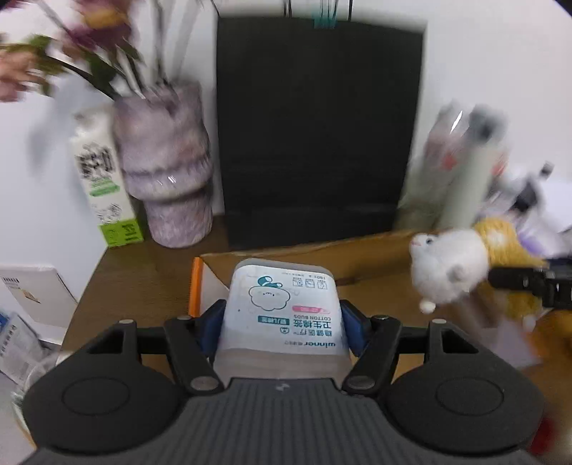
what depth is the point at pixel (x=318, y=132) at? About 30.8 cm
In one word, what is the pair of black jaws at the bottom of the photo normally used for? Gripping
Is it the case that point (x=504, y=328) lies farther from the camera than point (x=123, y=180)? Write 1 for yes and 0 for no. 0
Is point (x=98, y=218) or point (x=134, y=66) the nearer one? Point (x=134, y=66)
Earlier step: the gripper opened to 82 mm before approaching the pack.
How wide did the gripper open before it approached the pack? The gripper opened to 82 mm.
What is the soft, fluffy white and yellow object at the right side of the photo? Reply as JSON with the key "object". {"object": "plush toy"}
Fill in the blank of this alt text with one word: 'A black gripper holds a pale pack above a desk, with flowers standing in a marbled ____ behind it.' Vase
